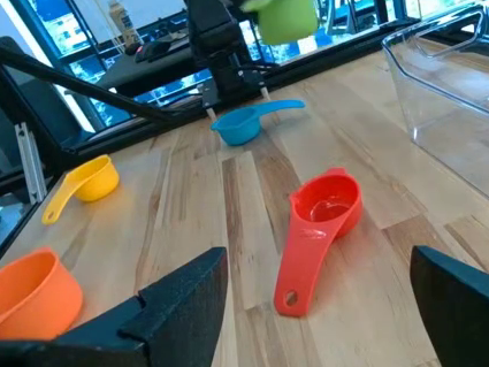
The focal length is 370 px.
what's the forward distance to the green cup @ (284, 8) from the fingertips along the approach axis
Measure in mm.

384 mm

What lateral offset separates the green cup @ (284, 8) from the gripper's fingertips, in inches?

0.6 in left

